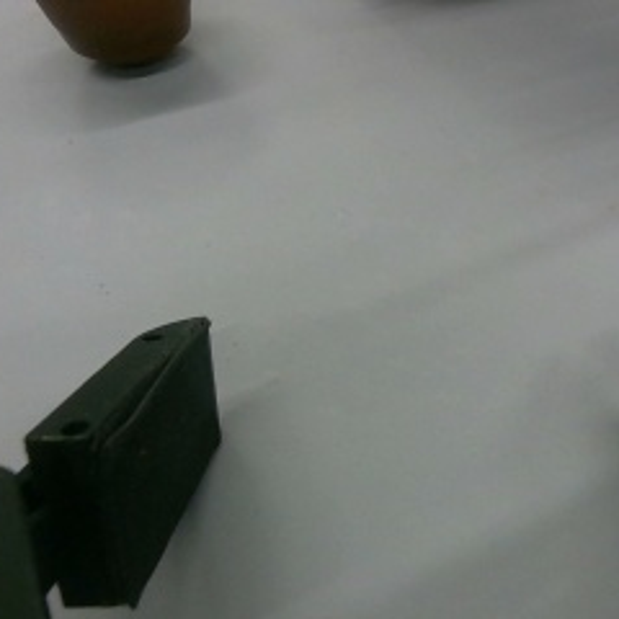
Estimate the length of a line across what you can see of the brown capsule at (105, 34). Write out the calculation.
Real size: about 3.4 cm
Endpoints: (60, 34), (186, 34)
Apparent size = 186 - 60 = 126 px
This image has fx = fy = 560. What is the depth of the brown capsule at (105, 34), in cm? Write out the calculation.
Distance = focal length * real size / apparent size = 560 * 3.4 / 126 = 15.1 cm
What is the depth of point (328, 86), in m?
0.170
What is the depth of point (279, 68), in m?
0.176
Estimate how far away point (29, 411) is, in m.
0.102
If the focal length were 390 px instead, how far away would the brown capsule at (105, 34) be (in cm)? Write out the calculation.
Distance = focal length * real size / apparent size = 390 * 3.4 / 126 = 10.5 cm
